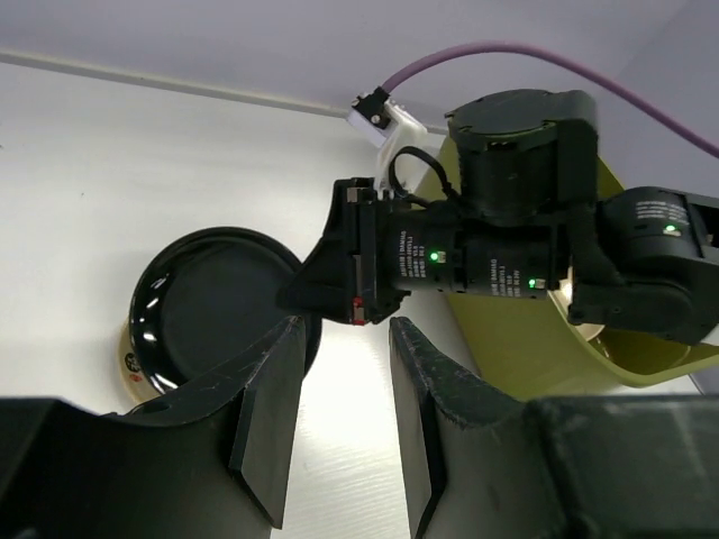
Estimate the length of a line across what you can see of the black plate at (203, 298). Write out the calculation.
Real size ≈ 13.3 cm
Opposite edges: (130, 338), (291, 254)
Size in pixels = √((291 − 130)² + (338 − 254)²) = 182 px
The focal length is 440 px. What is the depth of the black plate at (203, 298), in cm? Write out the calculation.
Distance from the camera = focal length × real size / size in pixels = 440 × 13.3 / 182 = 32.2 cm
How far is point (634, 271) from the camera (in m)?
0.221
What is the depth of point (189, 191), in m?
0.500
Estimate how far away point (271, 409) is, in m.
0.097
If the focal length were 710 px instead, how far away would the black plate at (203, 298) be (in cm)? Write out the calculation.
Distance from the camera = focal length × real size / size in pixels = 710 × 13.3 / 182 = 51.9 cm
